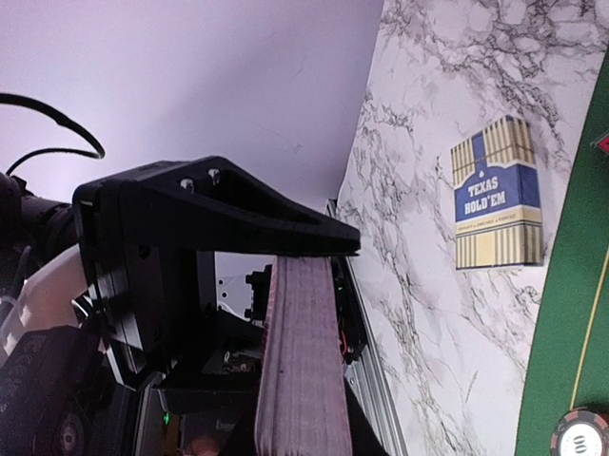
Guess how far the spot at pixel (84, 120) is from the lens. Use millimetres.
486 millimetres.
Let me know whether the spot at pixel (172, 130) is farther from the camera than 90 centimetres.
Nope.
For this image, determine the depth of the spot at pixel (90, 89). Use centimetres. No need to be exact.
46 centimetres.
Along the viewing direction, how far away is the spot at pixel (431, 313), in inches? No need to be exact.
10 inches.
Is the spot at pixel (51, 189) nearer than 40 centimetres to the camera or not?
Nope.
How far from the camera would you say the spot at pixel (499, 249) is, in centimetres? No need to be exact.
17 centimetres.
